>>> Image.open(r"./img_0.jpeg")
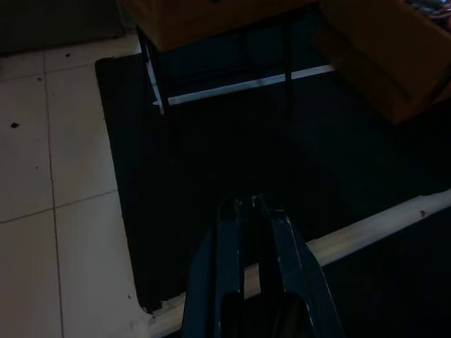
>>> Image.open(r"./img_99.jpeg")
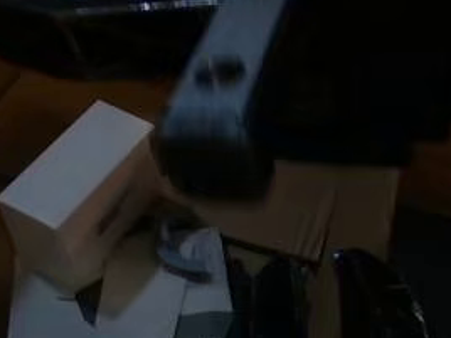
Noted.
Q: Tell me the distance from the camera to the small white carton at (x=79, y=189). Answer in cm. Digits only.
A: 40.2
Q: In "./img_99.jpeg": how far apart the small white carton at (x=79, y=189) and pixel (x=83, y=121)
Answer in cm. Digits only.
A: 5.1
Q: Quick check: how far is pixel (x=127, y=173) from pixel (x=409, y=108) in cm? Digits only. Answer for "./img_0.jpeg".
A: 86.4
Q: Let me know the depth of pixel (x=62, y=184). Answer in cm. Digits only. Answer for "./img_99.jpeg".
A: 40.3
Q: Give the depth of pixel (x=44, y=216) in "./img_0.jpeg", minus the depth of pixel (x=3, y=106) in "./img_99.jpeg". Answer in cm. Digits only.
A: 22.2
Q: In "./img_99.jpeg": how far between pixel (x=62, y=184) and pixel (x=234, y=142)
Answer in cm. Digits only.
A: 33.4
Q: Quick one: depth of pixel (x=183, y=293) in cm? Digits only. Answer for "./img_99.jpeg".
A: 43.4
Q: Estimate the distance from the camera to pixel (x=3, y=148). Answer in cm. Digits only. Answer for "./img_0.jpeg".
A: 84.2
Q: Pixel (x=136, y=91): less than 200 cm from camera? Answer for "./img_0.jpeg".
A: Yes.
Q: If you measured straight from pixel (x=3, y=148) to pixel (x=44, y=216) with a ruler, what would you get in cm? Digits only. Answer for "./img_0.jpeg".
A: 27.4
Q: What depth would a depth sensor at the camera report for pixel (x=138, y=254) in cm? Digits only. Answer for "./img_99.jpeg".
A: 45.2
